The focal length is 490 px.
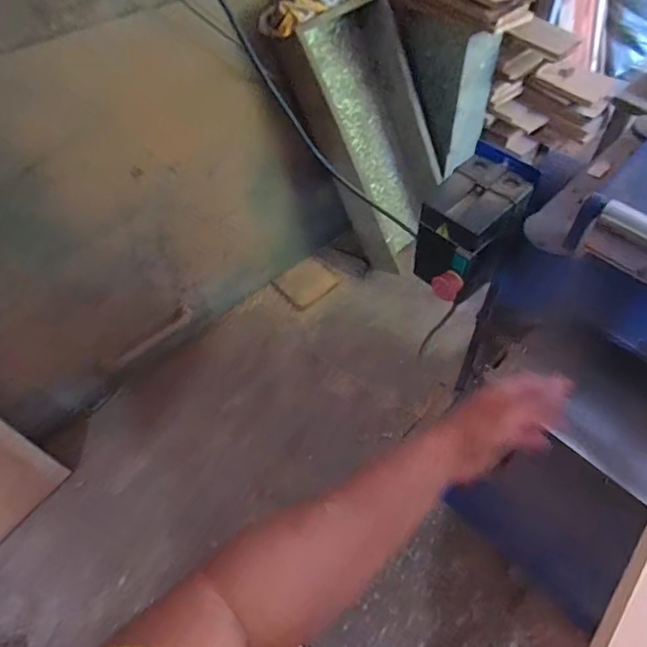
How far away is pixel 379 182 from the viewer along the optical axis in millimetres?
1666

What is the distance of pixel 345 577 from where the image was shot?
40.7cm

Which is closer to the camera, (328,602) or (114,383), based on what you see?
(328,602)

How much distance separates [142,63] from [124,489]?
1150 mm

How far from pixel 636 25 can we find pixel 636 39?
0.198 ft

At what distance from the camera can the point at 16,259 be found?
4.516 feet

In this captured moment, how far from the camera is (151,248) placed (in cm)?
148.6

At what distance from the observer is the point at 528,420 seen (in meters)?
0.467

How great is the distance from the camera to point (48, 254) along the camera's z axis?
4.734 feet

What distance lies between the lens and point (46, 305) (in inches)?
55.97

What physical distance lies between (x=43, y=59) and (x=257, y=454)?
3.660 feet

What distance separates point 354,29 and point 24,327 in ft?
4.060

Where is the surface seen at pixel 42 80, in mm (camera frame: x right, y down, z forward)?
(-636, -561, 1138)

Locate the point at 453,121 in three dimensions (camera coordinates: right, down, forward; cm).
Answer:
(41.9, -65.1, 148.4)

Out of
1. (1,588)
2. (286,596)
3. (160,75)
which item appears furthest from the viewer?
(1,588)

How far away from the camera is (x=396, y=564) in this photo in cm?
127.5

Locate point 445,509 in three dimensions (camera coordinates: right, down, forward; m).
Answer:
(0.327, 0.480, 1.305)

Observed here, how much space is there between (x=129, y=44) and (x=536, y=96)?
1282 mm

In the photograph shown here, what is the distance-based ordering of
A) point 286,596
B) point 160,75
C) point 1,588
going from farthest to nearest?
1. point 1,588
2. point 160,75
3. point 286,596

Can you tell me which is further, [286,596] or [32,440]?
[32,440]

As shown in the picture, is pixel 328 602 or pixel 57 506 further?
pixel 57 506

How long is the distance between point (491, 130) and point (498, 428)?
1.530 meters

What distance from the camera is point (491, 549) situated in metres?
1.258
